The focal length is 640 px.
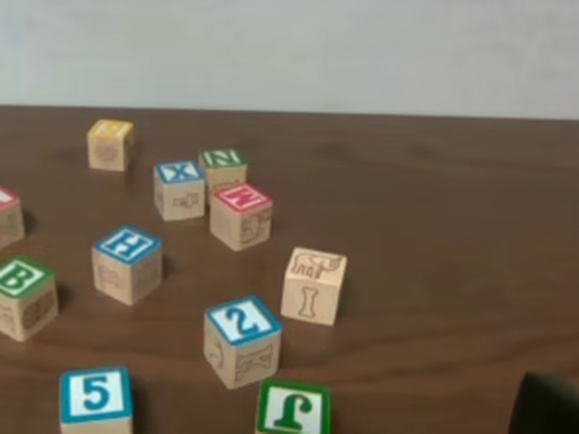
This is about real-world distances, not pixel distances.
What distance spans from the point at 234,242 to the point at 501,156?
27.1 centimetres

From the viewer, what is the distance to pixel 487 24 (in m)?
0.59

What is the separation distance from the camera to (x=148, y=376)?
12.51 inches

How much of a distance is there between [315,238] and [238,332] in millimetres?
144

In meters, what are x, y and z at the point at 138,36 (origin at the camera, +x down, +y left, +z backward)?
(-0.166, 0.138, -0.567)

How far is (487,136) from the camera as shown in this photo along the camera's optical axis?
603mm

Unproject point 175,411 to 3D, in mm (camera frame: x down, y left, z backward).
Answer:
(93, 55, -302)

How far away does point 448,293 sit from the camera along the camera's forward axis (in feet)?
1.32

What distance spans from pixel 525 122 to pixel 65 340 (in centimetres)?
48.2

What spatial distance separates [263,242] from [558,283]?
0.18m

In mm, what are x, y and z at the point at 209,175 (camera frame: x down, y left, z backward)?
(-29, 57, -444)

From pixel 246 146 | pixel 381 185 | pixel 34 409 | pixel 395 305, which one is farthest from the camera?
pixel 246 146

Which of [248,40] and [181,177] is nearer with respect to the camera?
[181,177]

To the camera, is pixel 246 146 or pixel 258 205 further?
pixel 246 146

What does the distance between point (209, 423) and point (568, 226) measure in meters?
0.31

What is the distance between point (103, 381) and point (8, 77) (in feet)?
1.35

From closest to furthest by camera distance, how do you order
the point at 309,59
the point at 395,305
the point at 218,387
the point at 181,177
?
the point at 218,387 → the point at 395,305 → the point at 181,177 → the point at 309,59

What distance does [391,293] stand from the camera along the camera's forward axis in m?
0.40

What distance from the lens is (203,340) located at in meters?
0.34

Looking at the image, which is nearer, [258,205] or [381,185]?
[258,205]

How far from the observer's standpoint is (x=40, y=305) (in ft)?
1.08

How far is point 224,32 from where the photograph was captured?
22.54 inches

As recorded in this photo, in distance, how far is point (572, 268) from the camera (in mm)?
439
